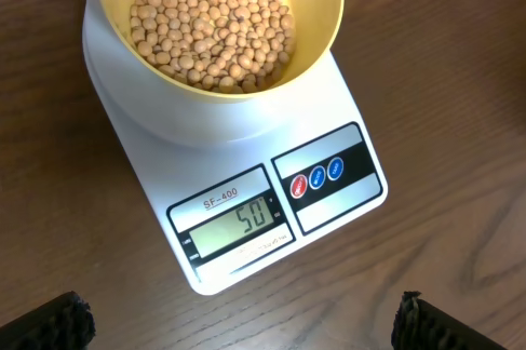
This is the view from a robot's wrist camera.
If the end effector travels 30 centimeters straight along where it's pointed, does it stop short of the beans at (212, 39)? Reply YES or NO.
NO

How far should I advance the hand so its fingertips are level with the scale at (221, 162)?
about 13.6 centimeters

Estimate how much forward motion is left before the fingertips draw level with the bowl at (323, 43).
about 12.5 centimeters

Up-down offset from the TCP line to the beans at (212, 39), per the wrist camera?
up by 6.4 centimeters

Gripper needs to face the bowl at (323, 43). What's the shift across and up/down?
right by 4.0 centimeters / up by 6.3 centimeters

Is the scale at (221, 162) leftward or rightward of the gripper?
left

